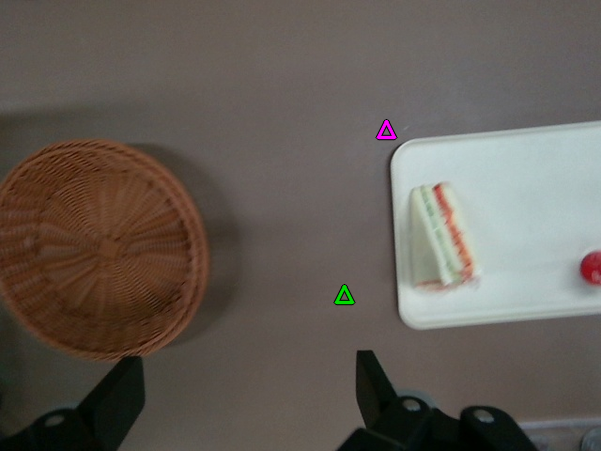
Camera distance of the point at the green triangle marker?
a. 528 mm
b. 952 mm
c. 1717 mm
a.
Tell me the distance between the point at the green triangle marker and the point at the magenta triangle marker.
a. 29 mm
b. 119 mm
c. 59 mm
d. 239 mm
d.
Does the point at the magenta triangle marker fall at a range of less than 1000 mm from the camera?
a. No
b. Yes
b.
